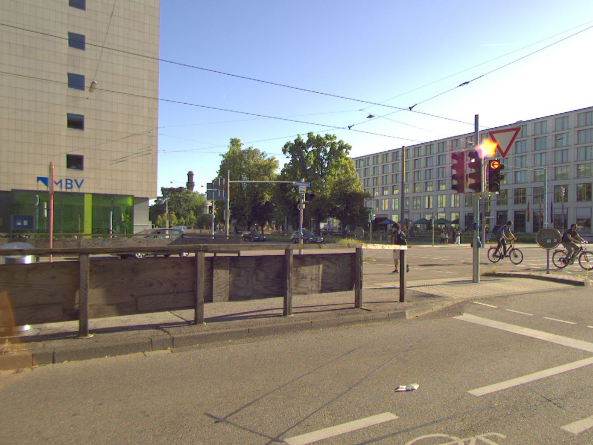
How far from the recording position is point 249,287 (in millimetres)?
6170

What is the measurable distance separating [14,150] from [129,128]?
30.1ft

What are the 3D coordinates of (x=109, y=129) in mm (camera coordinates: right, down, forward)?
(-16563, -7910, 36726)

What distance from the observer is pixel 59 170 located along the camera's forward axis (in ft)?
114

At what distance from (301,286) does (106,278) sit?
9.59 feet

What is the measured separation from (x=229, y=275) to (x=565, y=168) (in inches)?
3490

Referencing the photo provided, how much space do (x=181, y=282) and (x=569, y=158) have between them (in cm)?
8924

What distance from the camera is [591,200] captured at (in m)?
74.7

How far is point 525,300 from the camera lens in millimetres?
8780

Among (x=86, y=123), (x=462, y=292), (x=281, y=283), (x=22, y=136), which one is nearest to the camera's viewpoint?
(x=281, y=283)

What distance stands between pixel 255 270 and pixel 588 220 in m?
86.1

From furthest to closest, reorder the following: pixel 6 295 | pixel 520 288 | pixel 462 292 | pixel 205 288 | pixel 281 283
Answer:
pixel 520 288, pixel 462 292, pixel 281 283, pixel 205 288, pixel 6 295

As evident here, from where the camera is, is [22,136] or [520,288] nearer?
[520,288]

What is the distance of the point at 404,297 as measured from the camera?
27.0 ft

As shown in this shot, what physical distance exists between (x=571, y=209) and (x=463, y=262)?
7353cm

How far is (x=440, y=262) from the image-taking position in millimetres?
17647

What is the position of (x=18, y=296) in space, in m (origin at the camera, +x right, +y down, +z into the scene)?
(-3.13, 0.80, 4.64)

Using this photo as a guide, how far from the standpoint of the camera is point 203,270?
579 cm

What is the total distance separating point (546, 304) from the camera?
27.7ft

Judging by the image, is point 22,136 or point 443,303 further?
point 22,136

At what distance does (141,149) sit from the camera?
38.2 metres

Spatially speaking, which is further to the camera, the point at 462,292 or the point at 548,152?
the point at 548,152

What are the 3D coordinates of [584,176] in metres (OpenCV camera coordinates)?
(50.83, -7.87, 75.69)
